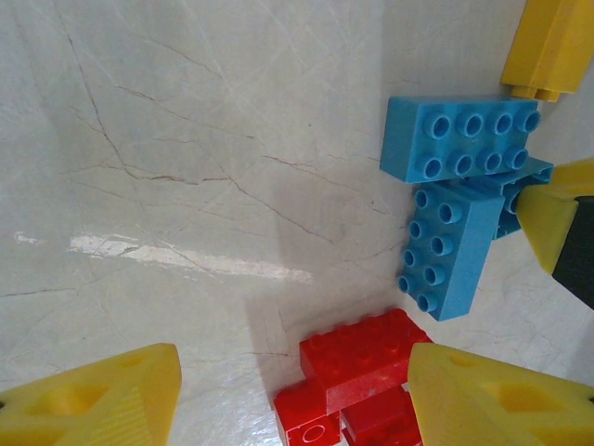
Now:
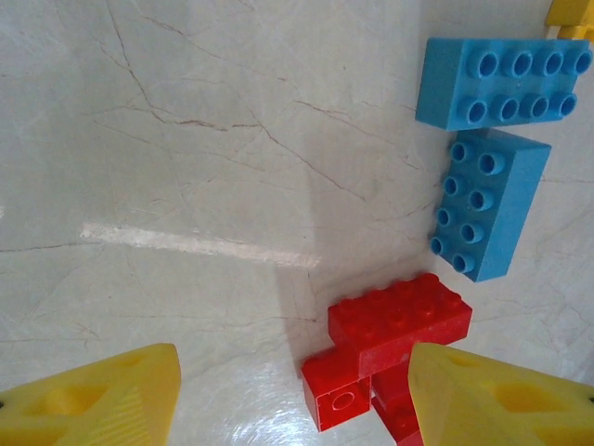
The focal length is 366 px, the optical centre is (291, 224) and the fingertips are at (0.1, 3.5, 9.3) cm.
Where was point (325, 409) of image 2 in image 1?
[296, 441]
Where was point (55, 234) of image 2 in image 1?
[30, 282]
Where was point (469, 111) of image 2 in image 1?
[425, 168]
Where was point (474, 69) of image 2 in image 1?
[428, 130]
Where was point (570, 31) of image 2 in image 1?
[521, 90]
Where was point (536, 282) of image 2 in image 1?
[506, 313]
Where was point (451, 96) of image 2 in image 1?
[409, 153]
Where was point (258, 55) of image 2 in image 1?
[226, 116]
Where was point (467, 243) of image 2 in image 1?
[429, 285]
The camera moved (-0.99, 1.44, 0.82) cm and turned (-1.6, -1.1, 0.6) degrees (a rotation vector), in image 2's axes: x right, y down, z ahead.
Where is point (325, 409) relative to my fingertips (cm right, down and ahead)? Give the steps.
In image 1: (296, 441)
Lens distortion: small
With the camera's turn undone = (296, 441) rotated by (1.6, 1.1, -0.6) degrees = (305, 427)
Disparity in x = 305 − 325 = -20 px
Pixels from centre = 305 − 291 = 14 px
Depth = (focal length × move right − pixels from centre × move ahead) ÷ disparity = (366 × (-0.99) − 14 × 0.82) ÷ (-20) = (-362.34 − 11.48) ÷ (-20) = -373.82 ÷ (-20) = 18.7 cm
Right of the camera = (x − centre x) × depth ÷ focal length = (325 − 291) × 18.7 ÷ 366 = 1.7 cm
Down from the camera = (y − centre y) × depth ÷ focal length = (409 − 224) × 18.7 ÷ 366 = 9.5 cm
Offset = (right, down, depth) − fingertips = (1.7, 9.5, 18.7) − (0.1, 3.5, 9.3) = (1.6, 6.0, 9.4) cm
Between the fingers? no
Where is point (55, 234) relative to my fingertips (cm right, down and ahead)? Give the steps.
In image 1: (30, 282)
Lens distortion: small
With the camera's turn undone = (30, 282) rotated by (1.6, 1.1, -0.6) degrees = (42, 274)
Disparity in y = 274 − 234 = 40 px
Pixels from centre = 274 − 224 = 50 px
Depth = (focal length × move down − pixels from centre × move ahead) ÷ disparity = (366 × 1.44 − 50 × 0.82) ÷ 40 = (527.04 − 41) ÷ 40 = 486.04 ÷ 40 = 12.2 cm
Right of the camera = (x − centre x) × depth ÷ focal length = (55 − 291) × 12.2 ÷ 366 = -7.9 cm
Down from the camera = (y − centre y) × depth ÷ focal length = (234 − 224) × 12.2 ÷ 366 = 0.3 cm
Offset = (right, down, depth) − fingertips = (-7.9, 0.3, 12.2) − (0.1, 3.5, 9.3) = (-8.0, -3.2, 2.9) cm
Between the fingers? no
